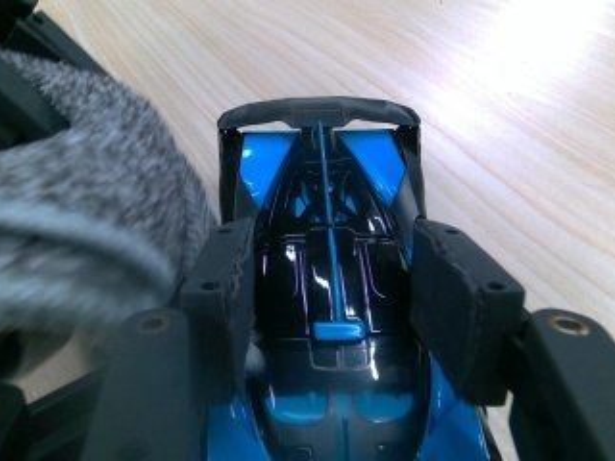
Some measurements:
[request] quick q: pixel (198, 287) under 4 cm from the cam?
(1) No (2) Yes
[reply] 1
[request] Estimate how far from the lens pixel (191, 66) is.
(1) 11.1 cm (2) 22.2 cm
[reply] 2
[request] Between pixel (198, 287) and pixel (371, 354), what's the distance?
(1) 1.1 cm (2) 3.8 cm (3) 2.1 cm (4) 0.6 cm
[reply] 2
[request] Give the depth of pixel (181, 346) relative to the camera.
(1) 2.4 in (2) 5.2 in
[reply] 1
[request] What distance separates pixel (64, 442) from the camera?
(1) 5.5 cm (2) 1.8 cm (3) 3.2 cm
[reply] 1
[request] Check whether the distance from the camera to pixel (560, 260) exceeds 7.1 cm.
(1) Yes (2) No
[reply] 1
